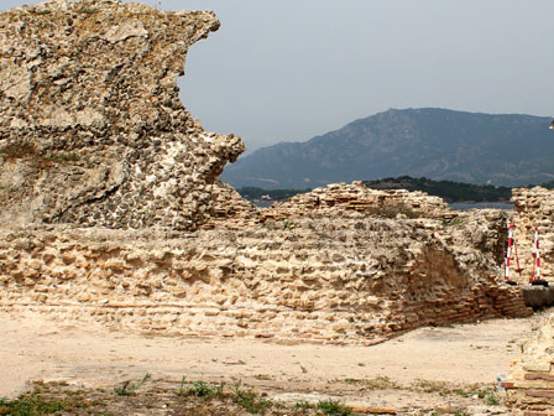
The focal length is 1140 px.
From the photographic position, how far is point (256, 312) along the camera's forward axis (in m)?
13.7

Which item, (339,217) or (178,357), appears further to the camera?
(339,217)

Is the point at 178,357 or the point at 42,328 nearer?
the point at 178,357

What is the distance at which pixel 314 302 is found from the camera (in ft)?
44.3

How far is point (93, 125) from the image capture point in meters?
18.2

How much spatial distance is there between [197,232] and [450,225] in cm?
470

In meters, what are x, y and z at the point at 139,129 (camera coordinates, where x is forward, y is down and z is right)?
(17.93, -1.21, -2.11)

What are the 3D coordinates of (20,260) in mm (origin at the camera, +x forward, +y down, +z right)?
(15428, 691, -3345)

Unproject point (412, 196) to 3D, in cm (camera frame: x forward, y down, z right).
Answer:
(1978, -21, 236)

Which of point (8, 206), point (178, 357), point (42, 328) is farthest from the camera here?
point (8, 206)

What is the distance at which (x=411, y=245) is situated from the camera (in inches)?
557

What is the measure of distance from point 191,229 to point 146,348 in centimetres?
379

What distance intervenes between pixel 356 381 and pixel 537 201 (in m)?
10.5

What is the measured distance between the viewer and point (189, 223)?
54.6 feet

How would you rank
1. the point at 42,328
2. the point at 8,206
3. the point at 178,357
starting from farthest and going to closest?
the point at 8,206
the point at 42,328
the point at 178,357

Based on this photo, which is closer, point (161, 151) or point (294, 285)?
point (294, 285)

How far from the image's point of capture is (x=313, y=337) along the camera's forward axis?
1335 cm

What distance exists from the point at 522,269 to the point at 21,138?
28.2ft

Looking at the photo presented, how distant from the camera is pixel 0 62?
1929 centimetres

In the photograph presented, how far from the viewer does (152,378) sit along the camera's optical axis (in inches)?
415

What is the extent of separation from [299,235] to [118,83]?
18.6 feet

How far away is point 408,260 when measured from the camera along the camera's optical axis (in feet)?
45.9

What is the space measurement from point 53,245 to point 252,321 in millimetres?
3148
